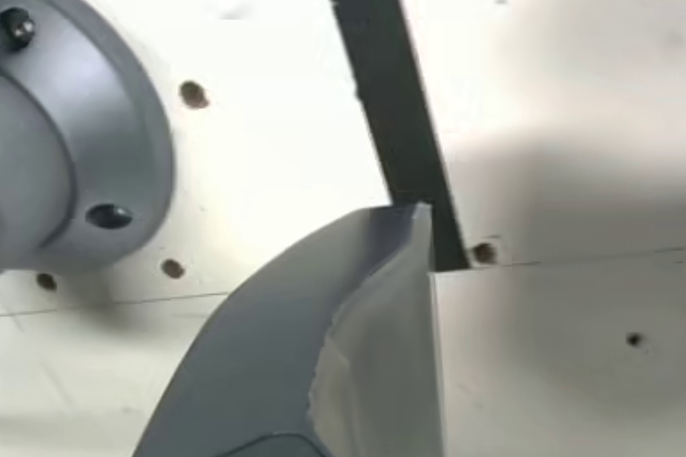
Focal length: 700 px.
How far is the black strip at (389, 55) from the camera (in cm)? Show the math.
True span ≈ 1.8 cm
Opposite edges: (352, 65), (412, 49)
Span in pixels = √((412 − 352)² + (65 − 49)²) = 62 px
Distance = focal length × true span / span in pixels = 700 × 1.8 / 62 = 20.3 cm
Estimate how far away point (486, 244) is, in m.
0.223
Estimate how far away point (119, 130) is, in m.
0.212
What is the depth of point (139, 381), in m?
0.293
